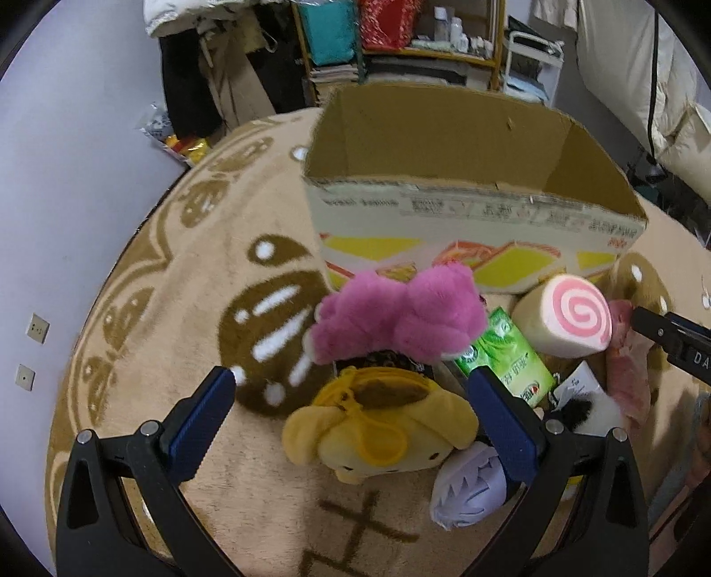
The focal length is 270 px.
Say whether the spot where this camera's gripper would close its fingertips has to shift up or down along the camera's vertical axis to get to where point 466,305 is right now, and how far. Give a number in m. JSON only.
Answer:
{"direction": "up", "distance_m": 0.026}

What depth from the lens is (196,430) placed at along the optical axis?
0.07m

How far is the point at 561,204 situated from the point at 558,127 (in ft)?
0.55

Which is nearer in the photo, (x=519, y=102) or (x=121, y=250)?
(x=519, y=102)

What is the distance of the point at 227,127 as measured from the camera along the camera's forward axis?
0.85 metres

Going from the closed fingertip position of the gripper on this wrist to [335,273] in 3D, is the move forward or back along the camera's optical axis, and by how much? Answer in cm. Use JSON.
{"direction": "forward", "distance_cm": 6.1}

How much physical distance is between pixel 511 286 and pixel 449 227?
0.10 m

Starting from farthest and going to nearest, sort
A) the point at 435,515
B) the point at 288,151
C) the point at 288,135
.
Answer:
the point at 288,135 > the point at 288,151 > the point at 435,515

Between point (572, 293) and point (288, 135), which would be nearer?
point (572, 293)

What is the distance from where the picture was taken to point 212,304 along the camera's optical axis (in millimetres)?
227

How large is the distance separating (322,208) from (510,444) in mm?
130

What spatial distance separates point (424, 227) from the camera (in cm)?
14.0

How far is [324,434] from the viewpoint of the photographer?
0.429ft

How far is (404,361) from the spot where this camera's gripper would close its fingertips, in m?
0.04

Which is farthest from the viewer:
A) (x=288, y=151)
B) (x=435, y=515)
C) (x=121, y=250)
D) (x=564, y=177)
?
(x=121, y=250)

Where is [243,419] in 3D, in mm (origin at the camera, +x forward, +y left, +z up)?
(181, 82, -99)

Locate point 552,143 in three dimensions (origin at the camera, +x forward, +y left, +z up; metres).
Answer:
(0.195, -0.208, 0.151)

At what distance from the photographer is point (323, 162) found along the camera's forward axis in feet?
0.53

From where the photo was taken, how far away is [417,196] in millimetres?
119

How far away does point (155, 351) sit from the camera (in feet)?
0.69

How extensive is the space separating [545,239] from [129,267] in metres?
0.45

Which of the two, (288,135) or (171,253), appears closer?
(171,253)

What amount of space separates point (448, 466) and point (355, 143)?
0.899ft

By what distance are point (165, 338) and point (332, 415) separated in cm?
18.9

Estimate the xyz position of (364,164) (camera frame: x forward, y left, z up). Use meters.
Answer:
(0.260, -0.014, 0.129)

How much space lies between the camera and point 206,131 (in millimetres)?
790

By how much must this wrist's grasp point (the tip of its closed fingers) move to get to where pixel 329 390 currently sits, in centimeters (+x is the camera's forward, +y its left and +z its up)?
(0.7, 1.1, -1.8)
